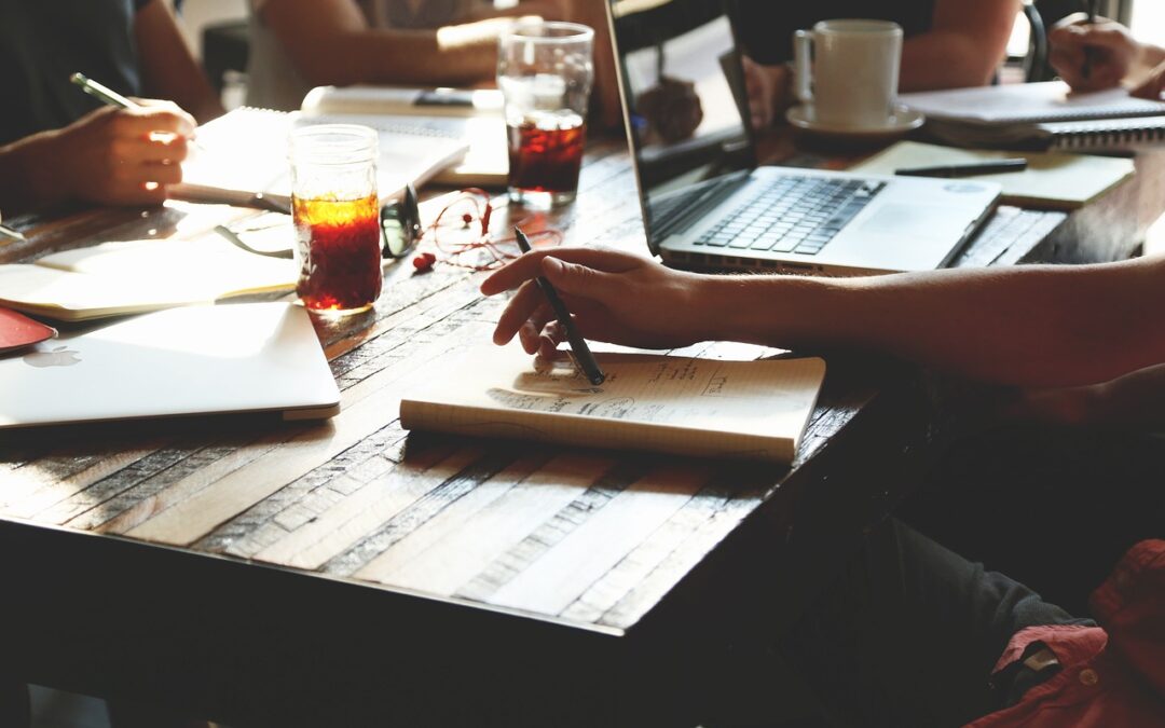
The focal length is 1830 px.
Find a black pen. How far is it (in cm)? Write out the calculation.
Position in the image: (566, 321)
Opposite edges: (515, 228), (600, 383)
Size in pixels = √((600 − 515)² + (383 − 228)²) = 177 px
Real size ≈ 10.3 cm
Depth = focal length × real size / size in pixels = 1830 × 10.3 / 177 = 106.5 cm
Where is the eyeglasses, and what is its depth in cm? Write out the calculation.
Position in the image: (389, 229)
Opposite edges: (215, 231), (420, 221)
Size in pixels = √((420 − 215)² + (231 − 221)²) = 205 px
Real size ≈ 14.8 cm
Depth = focal length × real size / size in pixels = 1830 × 14.8 / 205 = 132.1 cm
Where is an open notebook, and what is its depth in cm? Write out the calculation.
Position in the image: (625, 401)
Opposite edges: (405, 397), (813, 404)
Size in pixels = √((813 − 405)² + (404 − 397)²) = 408 px
Real size ≈ 22.6 cm
Depth = focal length × real size / size in pixels = 1830 × 22.6 / 408 = 101.4 cm
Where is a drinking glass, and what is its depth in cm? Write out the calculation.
Position in the image: (337, 217)
Opposite edges: (332, 124), (341, 312)
Size in pixels = √((341 − 332)² + (312 − 124)²) = 188 px
Real size ≈ 12.3 cm
Depth = focal length × real size / size in pixels = 1830 × 12.3 / 188 = 119.7 cm
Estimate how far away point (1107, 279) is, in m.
1.142
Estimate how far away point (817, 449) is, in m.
0.997
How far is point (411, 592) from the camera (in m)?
0.868
